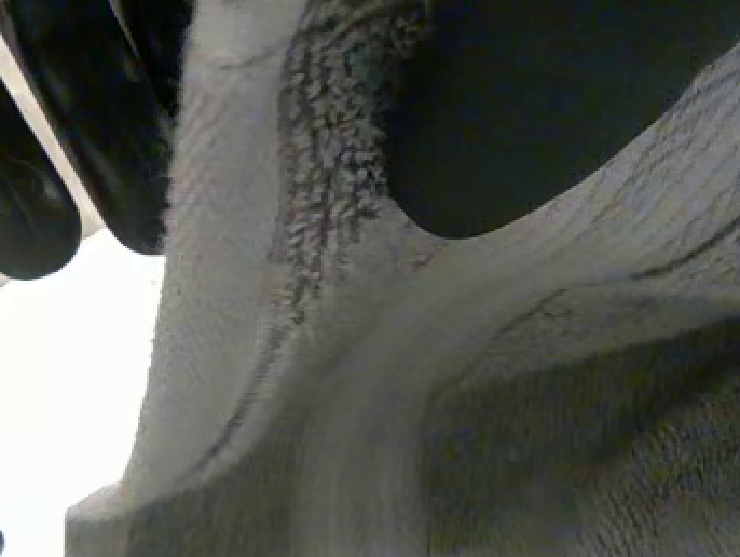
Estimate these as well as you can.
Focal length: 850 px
In the real scene, the surface at (x=76, y=394) and the surface at (x=83, y=357) are separated by thirty-eight millimetres, point to point.
The distance separating the surface at (x=42, y=355) and the surface at (x=37, y=324) is roughly fifty millimetres.
From the lens, the surface at (x=83, y=357) is about four hundred fifty-two millimetres away.
